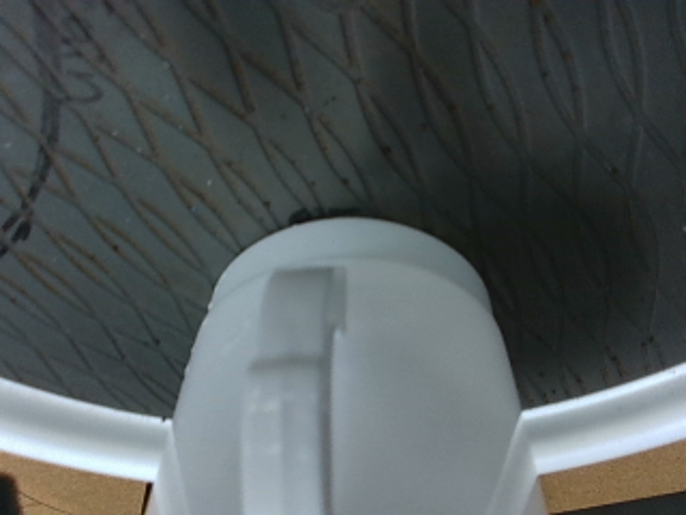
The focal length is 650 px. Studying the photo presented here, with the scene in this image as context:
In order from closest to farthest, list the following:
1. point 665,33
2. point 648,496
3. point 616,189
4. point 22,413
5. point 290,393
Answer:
point 290,393
point 665,33
point 616,189
point 22,413
point 648,496

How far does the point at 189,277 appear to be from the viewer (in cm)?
14.1

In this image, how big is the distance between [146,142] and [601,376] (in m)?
0.120

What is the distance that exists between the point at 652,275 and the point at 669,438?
4.9 centimetres

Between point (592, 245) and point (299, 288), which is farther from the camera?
point (592, 245)

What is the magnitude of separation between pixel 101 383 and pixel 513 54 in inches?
4.96

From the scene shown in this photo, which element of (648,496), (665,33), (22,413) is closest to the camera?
(665,33)

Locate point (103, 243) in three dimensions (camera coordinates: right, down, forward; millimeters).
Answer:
(-51, -3, 134)

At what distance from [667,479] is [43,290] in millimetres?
624

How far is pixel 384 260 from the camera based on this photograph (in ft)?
0.401

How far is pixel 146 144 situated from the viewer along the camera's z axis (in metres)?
0.117

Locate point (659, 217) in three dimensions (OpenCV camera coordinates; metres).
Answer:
(0.059, -0.007, 0.129)

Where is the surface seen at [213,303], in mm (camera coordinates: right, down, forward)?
(-29, 10, 135)

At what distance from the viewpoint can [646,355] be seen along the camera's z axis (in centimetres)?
15.8

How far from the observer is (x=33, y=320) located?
5.91 inches

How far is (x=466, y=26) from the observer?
101mm

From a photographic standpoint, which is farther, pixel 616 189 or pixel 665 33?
pixel 616 189

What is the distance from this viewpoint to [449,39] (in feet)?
0.338

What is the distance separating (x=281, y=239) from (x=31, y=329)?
0.220ft

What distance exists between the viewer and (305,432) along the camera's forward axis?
0.064m

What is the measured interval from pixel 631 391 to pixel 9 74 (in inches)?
5.98

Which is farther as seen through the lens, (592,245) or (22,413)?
(22,413)

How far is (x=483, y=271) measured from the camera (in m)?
0.139
